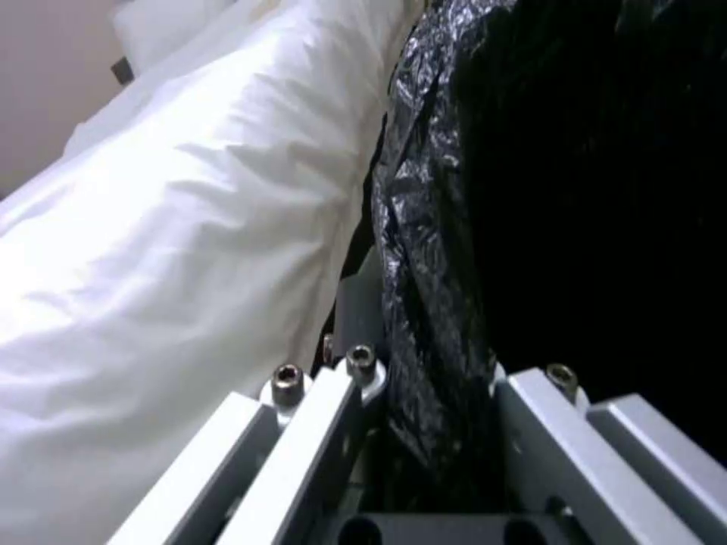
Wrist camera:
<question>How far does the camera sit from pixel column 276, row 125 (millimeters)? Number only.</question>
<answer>466</answer>
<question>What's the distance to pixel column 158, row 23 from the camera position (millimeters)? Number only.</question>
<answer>1790</answer>
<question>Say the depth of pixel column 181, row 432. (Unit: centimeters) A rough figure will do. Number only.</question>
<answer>28</answer>
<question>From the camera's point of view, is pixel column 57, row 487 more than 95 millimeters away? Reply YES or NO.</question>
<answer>YES</answer>
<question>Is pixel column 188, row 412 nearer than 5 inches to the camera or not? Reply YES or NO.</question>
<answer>NO</answer>
